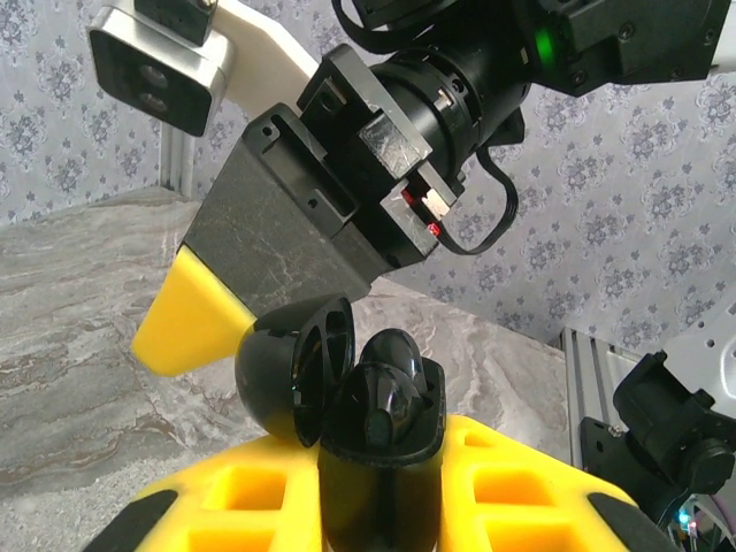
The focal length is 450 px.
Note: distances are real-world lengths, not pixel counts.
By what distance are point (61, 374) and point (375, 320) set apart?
1.112 feet

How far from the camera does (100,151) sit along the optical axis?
66.4 centimetres

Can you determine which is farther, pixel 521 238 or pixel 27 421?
pixel 521 238

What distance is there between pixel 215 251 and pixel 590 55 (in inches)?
5.81

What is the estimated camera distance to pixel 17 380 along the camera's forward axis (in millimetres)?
368

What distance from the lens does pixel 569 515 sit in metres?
0.055

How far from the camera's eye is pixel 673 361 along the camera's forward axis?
1.084ft

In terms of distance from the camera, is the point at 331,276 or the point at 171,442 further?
the point at 171,442

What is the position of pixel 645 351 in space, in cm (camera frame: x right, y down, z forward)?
(41.2, 11.0, 65.7)

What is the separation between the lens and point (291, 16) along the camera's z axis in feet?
2.155

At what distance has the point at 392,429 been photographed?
0.210 ft

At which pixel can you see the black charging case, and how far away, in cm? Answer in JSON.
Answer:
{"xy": [380, 460], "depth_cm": 6.1}

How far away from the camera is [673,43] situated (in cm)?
16.5

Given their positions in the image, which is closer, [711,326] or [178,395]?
[711,326]

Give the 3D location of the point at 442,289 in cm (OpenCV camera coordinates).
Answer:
(12.5, 2.1, 73.6)

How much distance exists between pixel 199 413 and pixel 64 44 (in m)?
0.503

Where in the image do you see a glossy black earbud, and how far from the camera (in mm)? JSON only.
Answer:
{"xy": [385, 403], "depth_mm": 66}

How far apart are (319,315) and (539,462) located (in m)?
0.040

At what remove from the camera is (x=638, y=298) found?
0.630 metres
